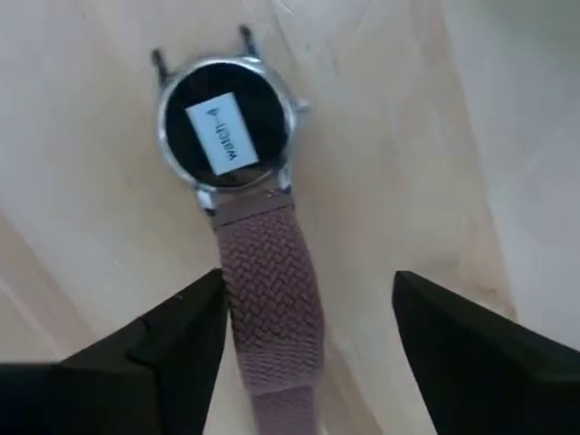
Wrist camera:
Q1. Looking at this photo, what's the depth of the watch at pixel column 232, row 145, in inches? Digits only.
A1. 4.1

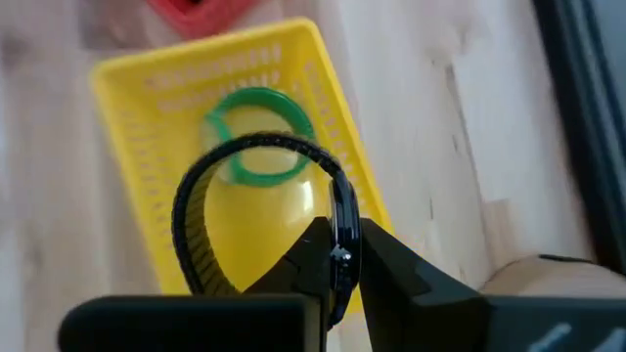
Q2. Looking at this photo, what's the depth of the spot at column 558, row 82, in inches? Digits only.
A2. 10.7

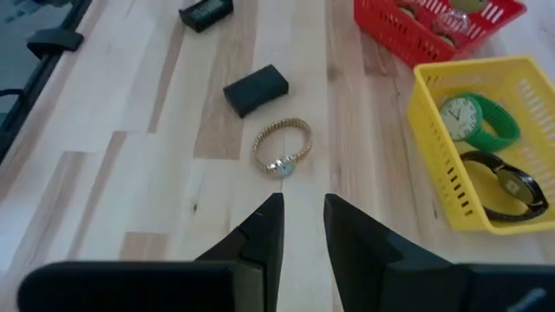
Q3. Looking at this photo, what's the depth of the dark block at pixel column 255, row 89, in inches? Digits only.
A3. 11.5

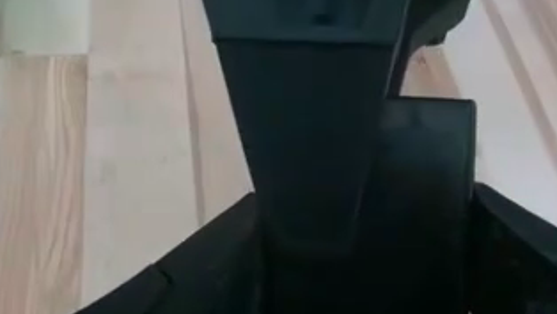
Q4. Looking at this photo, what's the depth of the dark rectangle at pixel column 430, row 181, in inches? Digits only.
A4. 3.7

